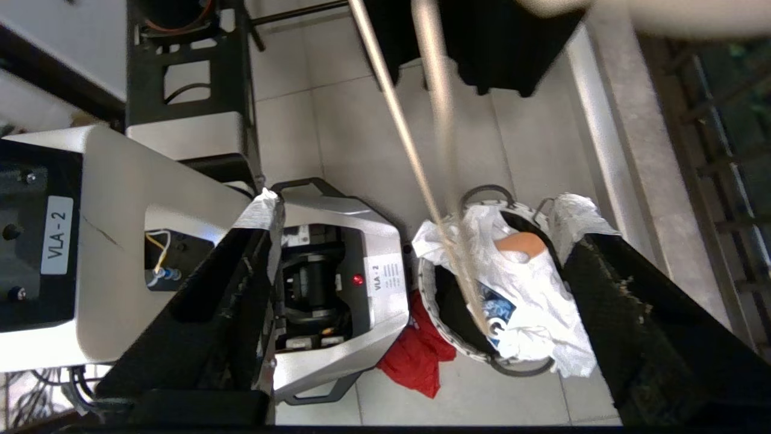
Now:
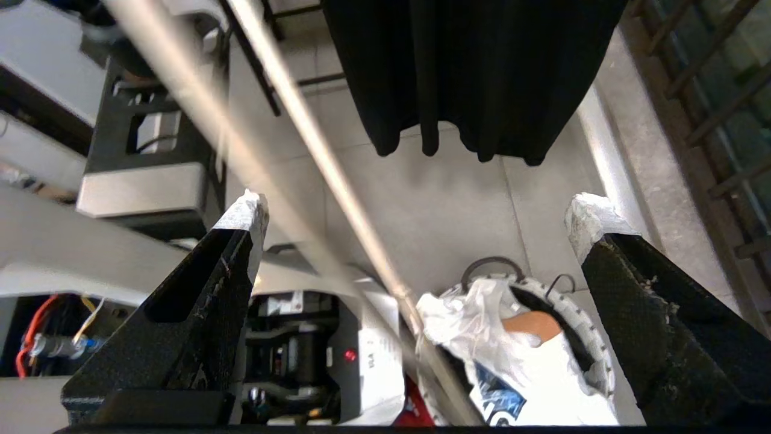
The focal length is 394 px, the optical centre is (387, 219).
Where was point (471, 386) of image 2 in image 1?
[468, 298]
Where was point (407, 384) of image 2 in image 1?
[410, 302]
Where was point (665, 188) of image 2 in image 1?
[642, 116]
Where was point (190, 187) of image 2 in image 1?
[231, 134]
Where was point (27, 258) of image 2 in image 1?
[154, 201]
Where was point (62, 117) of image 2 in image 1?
[38, 60]
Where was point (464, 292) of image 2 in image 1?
[460, 218]
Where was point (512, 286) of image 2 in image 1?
[502, 210]
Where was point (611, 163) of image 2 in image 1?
[593, 92]
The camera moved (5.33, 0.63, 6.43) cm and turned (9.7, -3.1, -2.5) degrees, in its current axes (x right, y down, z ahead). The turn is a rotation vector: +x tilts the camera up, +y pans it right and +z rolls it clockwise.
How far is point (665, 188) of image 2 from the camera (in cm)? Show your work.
In image 1: (642, 116)
Lens distortion: small
With the camera's turn undone = (642, 116) rotated by (-9.7, 3.1, 2.5) degrees = (669, 194)
Shift in y = 194 - 188 = 6 px, too small to triangulate
Depth by eye ≈ 89.1 cm
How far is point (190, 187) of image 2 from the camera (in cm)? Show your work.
In image 1: (231, 134)
Lens distortion: small
With the camera's turn undone = (231, 134) rotated by (-9.7, 3.1, 2.5) degrees = (261, 197)
Shift in x = 261 - 190 = 71 px
Pixels from centre = 261 - 387 = -126 px
Depth = (focal length · move right - pixels from centre · move ahead) / shift = (394 · 5.33 - (-126) · 6.43) / 71 = (2100.02 - (-810.18)) / 71 = 2910.2 / 71 = 41.0 cm
